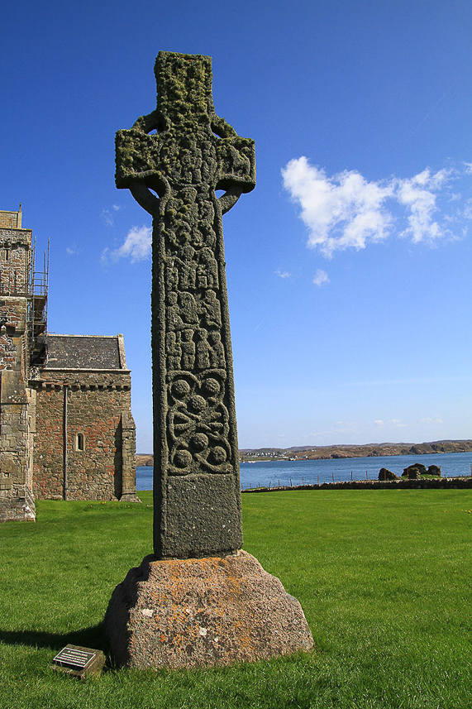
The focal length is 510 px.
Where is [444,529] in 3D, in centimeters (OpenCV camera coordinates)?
(444, 372, 1086)

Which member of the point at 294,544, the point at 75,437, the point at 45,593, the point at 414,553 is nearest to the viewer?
the point at 45,593

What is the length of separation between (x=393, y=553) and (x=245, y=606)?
5270mm

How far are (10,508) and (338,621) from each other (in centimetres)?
1392

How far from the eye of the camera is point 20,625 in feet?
15.5

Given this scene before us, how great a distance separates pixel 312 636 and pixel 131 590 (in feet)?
4.86

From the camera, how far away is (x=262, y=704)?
2877 millimetres

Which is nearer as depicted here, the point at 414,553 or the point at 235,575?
the point at 235,575

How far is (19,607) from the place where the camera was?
550 cm

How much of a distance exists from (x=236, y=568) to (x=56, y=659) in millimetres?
1386

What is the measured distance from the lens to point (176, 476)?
4.17 m

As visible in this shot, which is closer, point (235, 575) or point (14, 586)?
point (235, 575)

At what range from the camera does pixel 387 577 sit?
21.1 feet

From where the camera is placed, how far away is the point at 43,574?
7.46 metres

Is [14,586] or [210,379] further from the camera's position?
[14,586]

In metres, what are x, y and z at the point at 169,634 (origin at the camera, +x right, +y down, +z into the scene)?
(-0.45, 1.89, 3.44)

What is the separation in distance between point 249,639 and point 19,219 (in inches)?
1067

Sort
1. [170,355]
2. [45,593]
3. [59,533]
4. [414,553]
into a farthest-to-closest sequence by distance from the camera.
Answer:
[59,533] > [414,553] > [45,593] > [170,355]

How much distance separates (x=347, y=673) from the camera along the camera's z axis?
329cm

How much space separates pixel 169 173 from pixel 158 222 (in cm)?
54

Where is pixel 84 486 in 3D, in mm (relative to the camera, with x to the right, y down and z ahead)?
(-7516, 6530, 25312)

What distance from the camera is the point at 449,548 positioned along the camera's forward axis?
838 cm

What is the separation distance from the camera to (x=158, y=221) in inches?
186
